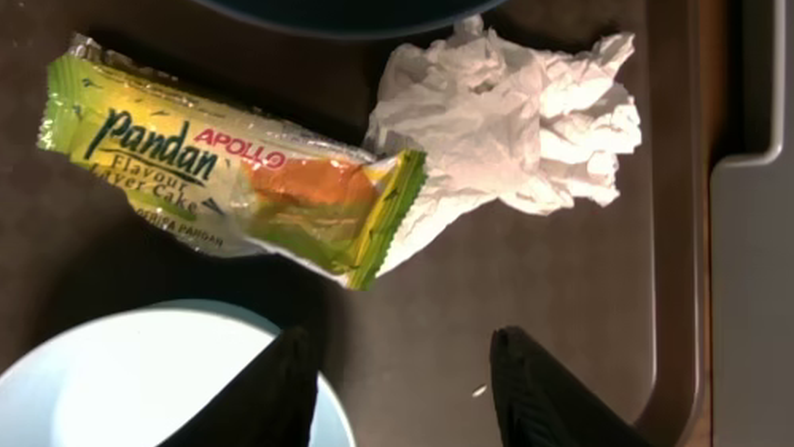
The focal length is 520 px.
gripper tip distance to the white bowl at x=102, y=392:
0.155 m
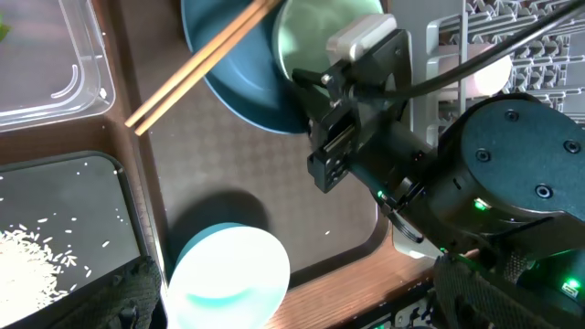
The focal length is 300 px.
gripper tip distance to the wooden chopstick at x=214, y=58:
0.191 m
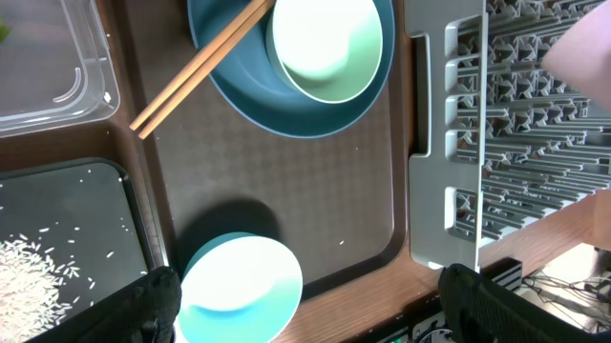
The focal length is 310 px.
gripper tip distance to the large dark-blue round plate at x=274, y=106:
0.244 m
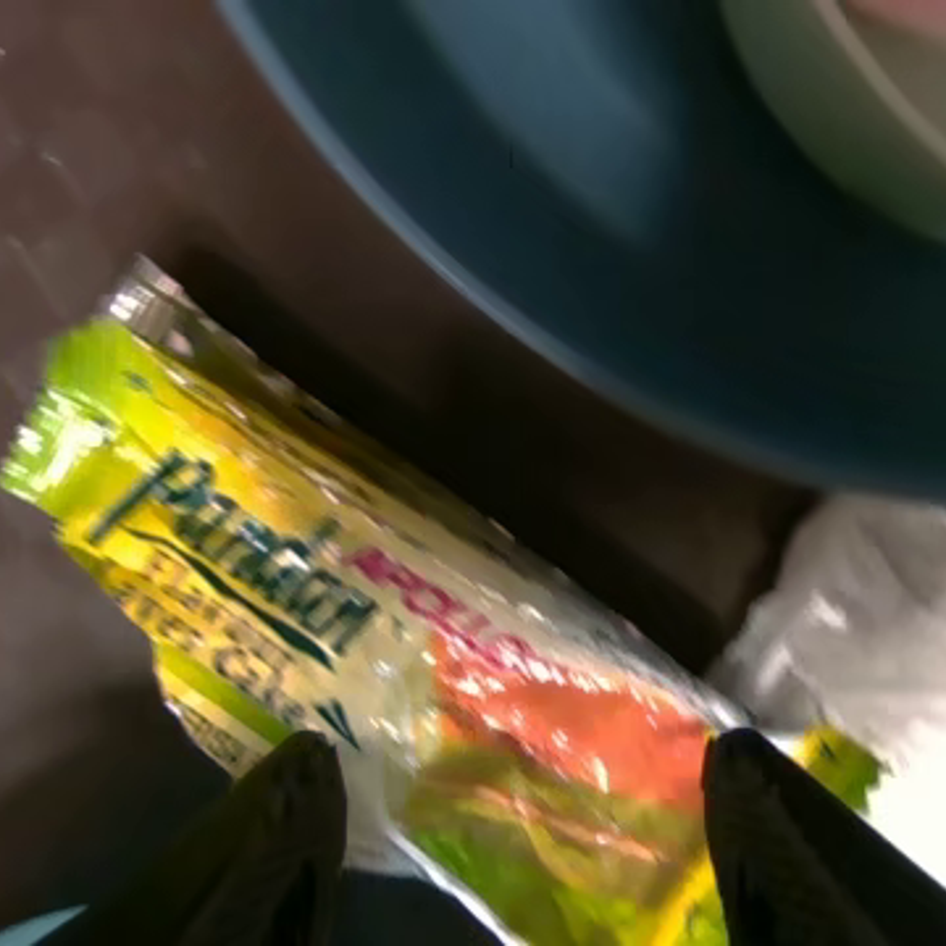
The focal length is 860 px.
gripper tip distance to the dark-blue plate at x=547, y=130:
0.094 m
